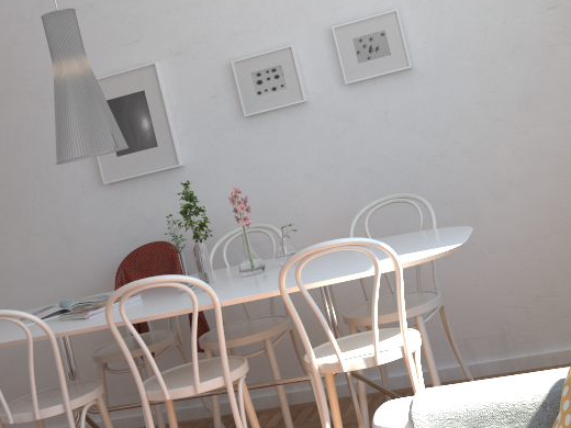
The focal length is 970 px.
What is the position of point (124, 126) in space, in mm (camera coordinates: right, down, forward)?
(-799, -433, 4790)

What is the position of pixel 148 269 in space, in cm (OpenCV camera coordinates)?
(-66, 26, 466)

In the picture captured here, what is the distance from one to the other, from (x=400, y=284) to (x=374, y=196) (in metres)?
1.46

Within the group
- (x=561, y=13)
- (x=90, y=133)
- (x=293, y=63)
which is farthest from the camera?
(x=293, y=63)

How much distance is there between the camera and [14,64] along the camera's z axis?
496cm

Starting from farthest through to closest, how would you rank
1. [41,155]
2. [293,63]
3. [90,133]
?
[41,155], [293,63], [90,133]

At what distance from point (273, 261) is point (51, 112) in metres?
1.61

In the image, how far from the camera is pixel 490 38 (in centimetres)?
432

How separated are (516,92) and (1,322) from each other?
248cm

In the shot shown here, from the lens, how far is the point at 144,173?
4.79m

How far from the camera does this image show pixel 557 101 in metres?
4.29

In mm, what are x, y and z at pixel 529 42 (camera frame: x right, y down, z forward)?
(1069, -754, 4282)

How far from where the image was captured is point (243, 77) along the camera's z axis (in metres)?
4.60

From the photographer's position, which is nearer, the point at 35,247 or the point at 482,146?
the point at 482,146

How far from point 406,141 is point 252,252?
1.07 m

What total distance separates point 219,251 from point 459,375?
1277mm

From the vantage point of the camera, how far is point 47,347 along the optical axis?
5.12m

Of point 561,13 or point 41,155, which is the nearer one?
point 561,13

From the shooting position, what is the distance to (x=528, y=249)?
173 inches

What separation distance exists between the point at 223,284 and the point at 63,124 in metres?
0.92

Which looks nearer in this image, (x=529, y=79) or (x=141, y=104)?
(x=529, y=79)

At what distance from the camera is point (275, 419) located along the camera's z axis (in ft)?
15.1

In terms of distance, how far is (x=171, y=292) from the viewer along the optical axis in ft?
12.7
